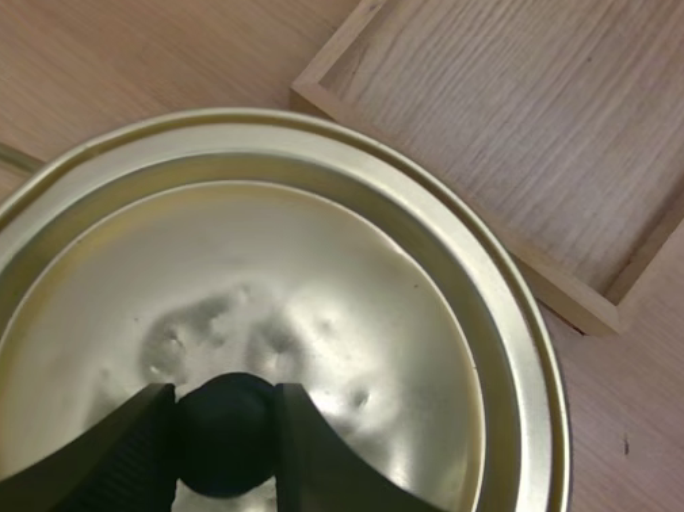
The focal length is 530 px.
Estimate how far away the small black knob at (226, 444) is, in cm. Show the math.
Physical size ≈ 2.7 cm
Opposite edges: (226, 374), (226, 497)
Apparent size = 497 - 374 = 123 px
Depth = focal length * physical size / apparent size = 530 * 2.7 / 123 = 11.6 cm
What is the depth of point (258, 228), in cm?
14.9
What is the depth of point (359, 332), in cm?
14.5
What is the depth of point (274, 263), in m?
0.147
